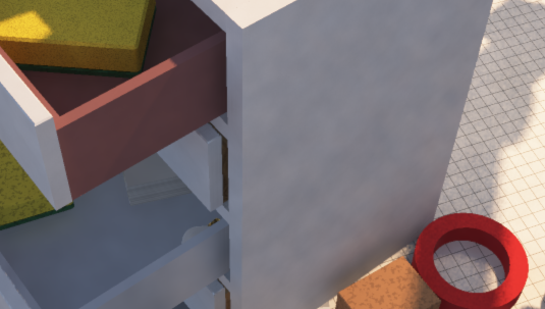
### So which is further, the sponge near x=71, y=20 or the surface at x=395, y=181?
The surface at x=395, y=181.

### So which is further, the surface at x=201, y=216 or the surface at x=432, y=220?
The surface at x=432, y=220.

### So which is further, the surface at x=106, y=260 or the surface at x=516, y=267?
The surface at x=516, y=267.

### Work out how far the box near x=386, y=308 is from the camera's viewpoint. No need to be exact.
90 centimetres.

